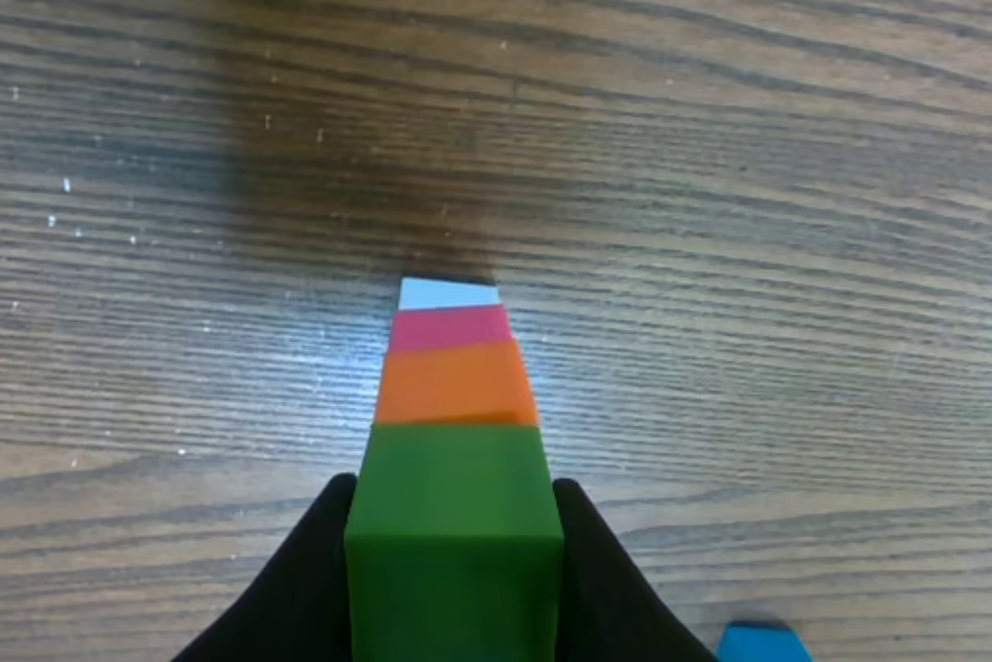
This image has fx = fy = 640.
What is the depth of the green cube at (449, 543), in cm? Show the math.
Real span ≈ 2.4 cm
Endpoints: (346, 543), (563, 543)
Span in pixels = 563 − 346 = 217 px
Distance = focal length × real span / span in pixels = 640 × 2.4 / 217 = 7.1 cm
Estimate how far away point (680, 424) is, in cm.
19.2
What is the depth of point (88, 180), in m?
0.161
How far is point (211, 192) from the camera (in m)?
0.163
